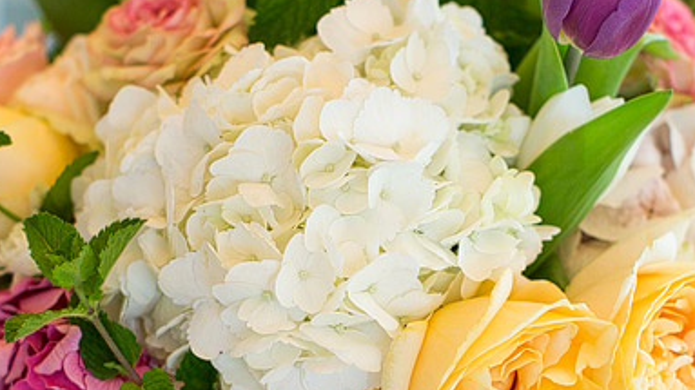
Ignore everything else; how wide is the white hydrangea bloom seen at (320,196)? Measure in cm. Around 16 centimetres.
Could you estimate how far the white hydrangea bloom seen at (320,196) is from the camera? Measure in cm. Around 96 centimetres.
